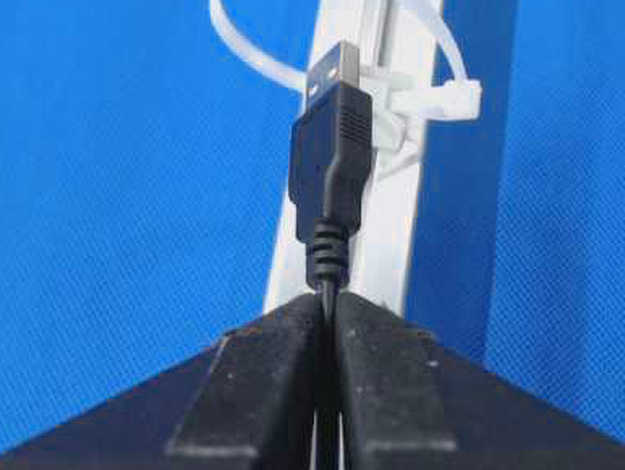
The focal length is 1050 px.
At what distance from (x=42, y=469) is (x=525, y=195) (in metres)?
0.202

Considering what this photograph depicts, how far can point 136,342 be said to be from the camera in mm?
240

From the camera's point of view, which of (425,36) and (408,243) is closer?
(408,243)

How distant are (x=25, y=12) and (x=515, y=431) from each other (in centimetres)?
22.5

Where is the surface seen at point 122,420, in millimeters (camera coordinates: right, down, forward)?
(-17, 16, 92)

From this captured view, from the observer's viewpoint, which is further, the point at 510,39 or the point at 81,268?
the point at 510,39

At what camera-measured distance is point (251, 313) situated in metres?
0.245

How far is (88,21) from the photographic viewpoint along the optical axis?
27.8cm

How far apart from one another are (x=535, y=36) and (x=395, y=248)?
0.311 ft

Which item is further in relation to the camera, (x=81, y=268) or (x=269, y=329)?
(x=81, y=268)

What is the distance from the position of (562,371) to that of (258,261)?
0.076 metres

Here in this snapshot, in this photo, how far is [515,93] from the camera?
27.7 cm

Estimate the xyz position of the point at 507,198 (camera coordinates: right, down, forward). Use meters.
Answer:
(0.049, -0.009, 0.262)

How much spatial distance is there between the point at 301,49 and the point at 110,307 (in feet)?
0.280

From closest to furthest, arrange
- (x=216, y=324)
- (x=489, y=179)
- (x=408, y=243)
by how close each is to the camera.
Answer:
(x=408, y=243)
(x=216, y=324)
(x=489, y=179)

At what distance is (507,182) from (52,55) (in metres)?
0.120

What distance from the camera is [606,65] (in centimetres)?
28.2

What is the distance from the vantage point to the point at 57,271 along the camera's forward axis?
247mm

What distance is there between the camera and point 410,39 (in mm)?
248

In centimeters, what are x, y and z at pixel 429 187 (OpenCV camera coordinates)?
(2.9, -1.2, 26.2)

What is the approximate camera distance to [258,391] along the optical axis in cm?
10.3

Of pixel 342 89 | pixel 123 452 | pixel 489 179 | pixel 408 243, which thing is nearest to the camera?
pixel 123 452

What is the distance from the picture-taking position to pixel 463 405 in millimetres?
96
